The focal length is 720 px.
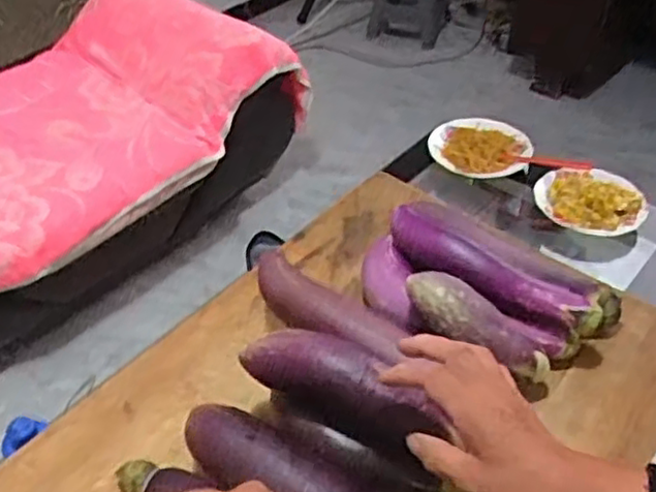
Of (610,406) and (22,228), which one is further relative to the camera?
(22,228)

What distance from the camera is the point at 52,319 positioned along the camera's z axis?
1.622 metres

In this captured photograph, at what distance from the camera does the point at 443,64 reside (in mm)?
2768

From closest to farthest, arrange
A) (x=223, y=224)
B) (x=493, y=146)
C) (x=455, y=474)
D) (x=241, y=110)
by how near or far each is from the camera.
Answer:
1. (x=455, y=474)
2. (x=493, y=146)
3. (x=241, y=110)
4. (x=223, y=224)

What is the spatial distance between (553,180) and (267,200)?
0.875m

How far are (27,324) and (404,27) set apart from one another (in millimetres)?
1903

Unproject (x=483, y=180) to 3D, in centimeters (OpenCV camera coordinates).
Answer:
(31.7, -13.3, 145.5)

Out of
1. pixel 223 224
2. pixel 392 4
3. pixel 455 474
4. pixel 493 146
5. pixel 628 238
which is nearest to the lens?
pixel 455 474

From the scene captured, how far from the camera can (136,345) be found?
164.9cm

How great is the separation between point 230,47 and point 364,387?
137.8cm

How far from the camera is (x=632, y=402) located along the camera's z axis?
66.2 centimetres

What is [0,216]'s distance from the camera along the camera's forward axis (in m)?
1.389

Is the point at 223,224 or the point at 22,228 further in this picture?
the point at 223,224

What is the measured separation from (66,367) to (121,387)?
1.068m

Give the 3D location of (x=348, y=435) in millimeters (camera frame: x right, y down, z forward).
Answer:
(16, 150, 568)

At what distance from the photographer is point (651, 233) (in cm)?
131.1

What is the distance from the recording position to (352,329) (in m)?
0.601

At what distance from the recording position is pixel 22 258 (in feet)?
4.517

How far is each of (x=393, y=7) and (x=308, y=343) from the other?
248.6 cm

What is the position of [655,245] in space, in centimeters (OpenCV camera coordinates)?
(59.8, -0.1, 130.8)

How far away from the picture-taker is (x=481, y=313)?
0.618 metres

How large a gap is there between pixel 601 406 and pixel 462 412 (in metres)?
0.258

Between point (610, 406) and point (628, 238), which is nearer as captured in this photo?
point (610, 406)
